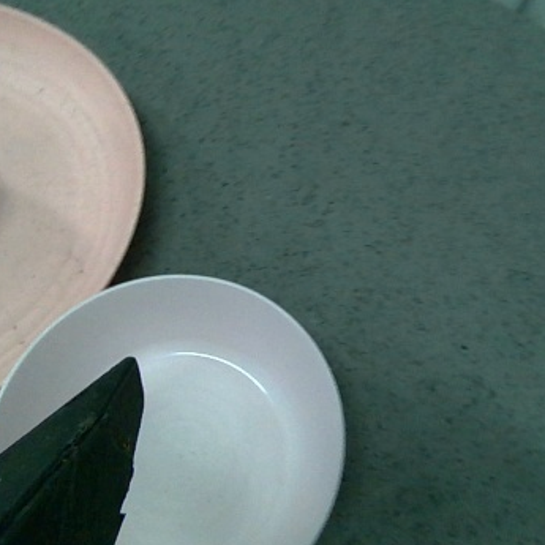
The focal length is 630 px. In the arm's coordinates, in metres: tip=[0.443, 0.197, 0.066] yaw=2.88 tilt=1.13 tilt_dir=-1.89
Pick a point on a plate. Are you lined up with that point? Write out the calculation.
Plate: pixel (29, 122)
Where the gripper would land, going straight down: (301, 528)
Offset right in the image ~ -0.148 m
Offset up in the image ~ 0.190 m
Image right, in the arm's axes = (cos(yaw), sin(yaw)) = (cos(2.88), sin(2.88)) = (-0.966, 0.259)
Image up, in the arm's axes = (-sin(yaw), cos(yaw)) = (-0.259, -0.966)
Move = offset right * image right + offset up * image up = -0.148 * (-0.966, 0.259) + 0.190 * (-0.259, -0.966) = (0.094, -0.222) m
New position = tip + move = (0.443, 0.197) + (0.094, -0.222) = (0.537, -0.025) m
Distance to move = sqrt(0.094**2 + (-0.222)**2) = 0.241 m
Lined up (within 0.02 m)? 0.241 >= 0.02, so no
